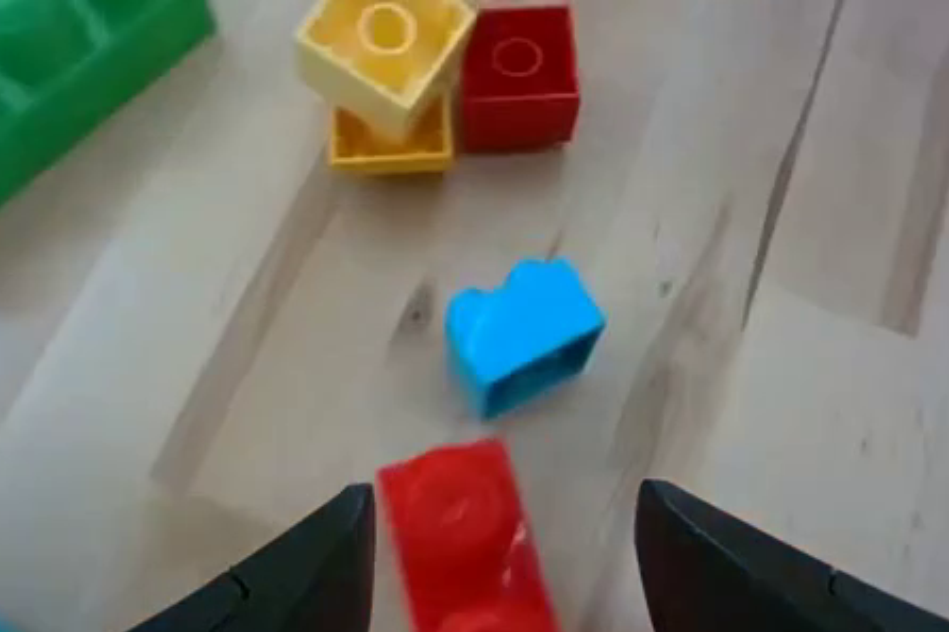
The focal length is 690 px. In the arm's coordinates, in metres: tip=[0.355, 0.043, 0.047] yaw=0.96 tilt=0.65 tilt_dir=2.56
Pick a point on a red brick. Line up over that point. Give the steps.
Red brick: pixel (475, 596)
Spot straight below the gripper: (504, 527)
Error right in the picture: about -0.005 m
Error up in the picture: about -0.013 m
Picture right, in the arm's axes = (cos(yaw), sin(yaw)) = (cos(0.96), sin(0.96)) = (0.574, 0.819)
Picture up, in the arm's axes = (-sin(yaw), cos(yaw)) = (-0.819, 0.574)
Move = error right * picture right + error up * picture up = -0.005 * (0.574, 0.819) + (-0.013) * (-0.819, 0.574) = (0.008, -0.012) m
Target = tip + move = (0.355, 0.043) + (0.008, -0.012) = (0.363, 0.031) m
Length of the move = sqrt(0.008^2 + (-0.012)^2) = 0.014 m
Already lined up (within 0.02 m)? 0.014 < 0.02, so yes
